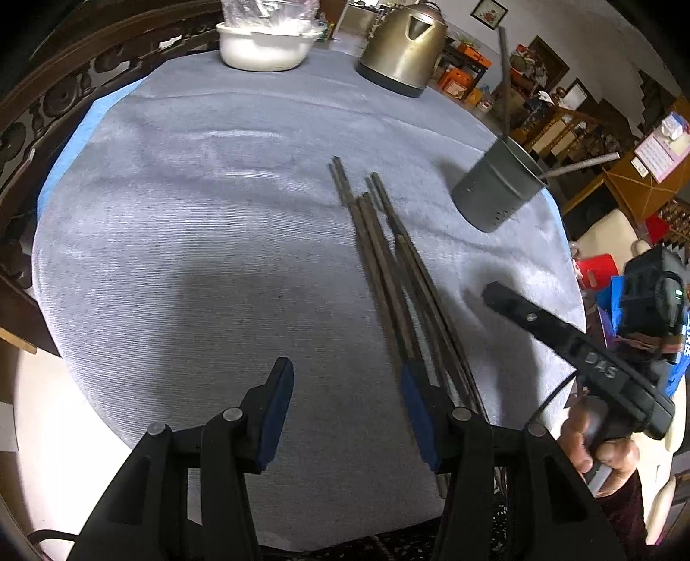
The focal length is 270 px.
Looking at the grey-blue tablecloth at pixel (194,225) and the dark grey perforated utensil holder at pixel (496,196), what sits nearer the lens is the grey-blue tablecloth.
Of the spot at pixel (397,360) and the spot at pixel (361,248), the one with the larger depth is the spot at pixel (361,248).
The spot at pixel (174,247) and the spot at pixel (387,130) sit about 295 mm from each other.
